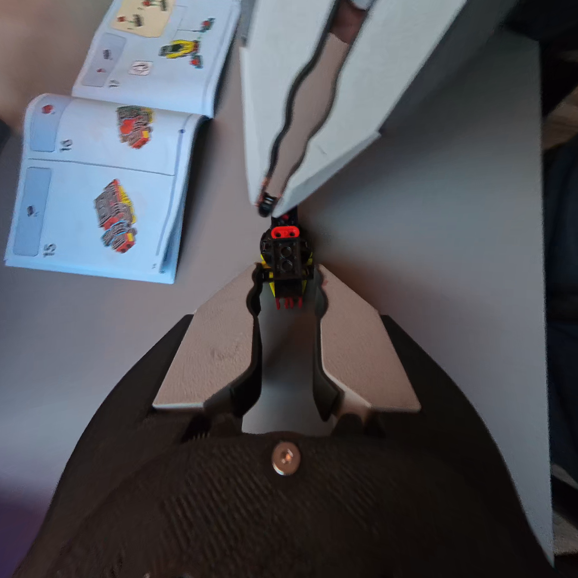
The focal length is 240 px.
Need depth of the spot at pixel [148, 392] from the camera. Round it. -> It's 7cm away.
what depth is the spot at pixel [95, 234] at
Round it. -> Approximately 15cm.
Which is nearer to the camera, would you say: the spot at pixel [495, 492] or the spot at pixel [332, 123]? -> Pretty sure it's the spot at pixel [495, 492].
